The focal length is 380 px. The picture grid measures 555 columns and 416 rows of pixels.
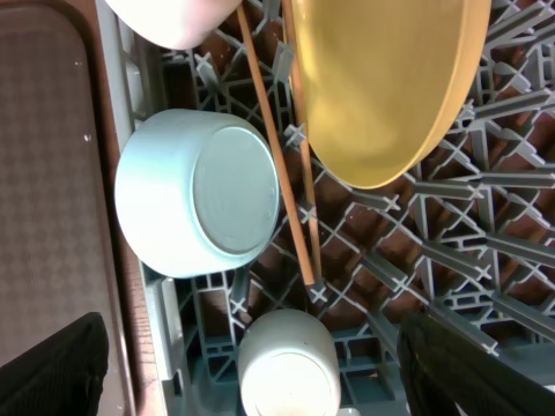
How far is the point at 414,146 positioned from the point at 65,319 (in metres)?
0.326

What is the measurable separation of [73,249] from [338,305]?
242mm

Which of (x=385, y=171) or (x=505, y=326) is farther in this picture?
(x=505, y=326)

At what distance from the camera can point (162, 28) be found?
9.13 inches

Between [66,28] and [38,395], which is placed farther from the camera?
[66,28]

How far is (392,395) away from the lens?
0.302 m

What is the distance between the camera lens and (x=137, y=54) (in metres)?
0.249

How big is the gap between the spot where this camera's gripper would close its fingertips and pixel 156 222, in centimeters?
13.4

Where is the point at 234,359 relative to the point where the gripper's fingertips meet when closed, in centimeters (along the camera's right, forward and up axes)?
(-3.1, 24.0, -10.2)

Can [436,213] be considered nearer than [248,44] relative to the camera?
No

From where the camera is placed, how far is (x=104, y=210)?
1.041 feet

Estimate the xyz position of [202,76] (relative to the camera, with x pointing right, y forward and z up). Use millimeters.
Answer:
(-51, 250, 89)

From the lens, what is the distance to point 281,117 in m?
0.317

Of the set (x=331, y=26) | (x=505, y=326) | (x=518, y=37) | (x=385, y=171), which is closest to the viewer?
(x=385, y=171)

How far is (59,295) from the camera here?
1.069 feet

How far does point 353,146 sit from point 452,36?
113mm

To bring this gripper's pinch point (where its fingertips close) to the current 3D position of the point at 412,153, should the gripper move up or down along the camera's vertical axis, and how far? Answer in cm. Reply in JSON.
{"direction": "up", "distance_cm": 6.0}

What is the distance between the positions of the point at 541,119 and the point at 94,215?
0.389 m

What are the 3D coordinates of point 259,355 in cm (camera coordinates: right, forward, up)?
(-1.1, 22.1, -8.7)

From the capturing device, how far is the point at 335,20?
254 millimetres

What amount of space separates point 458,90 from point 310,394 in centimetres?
17.3

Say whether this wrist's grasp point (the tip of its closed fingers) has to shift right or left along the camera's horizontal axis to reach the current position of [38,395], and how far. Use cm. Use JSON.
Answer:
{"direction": "left", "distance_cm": 3.4}

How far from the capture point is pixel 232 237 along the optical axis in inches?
9.15

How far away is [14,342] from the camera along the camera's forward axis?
0.328 m

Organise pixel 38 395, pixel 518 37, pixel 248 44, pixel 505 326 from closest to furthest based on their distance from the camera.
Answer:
pixel 38 395
pixel 248 44
pixel 518 37
pixel 505 326

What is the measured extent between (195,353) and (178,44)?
9.77 inches

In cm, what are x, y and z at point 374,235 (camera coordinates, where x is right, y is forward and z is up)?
(8.4, 33.8, -2.4)
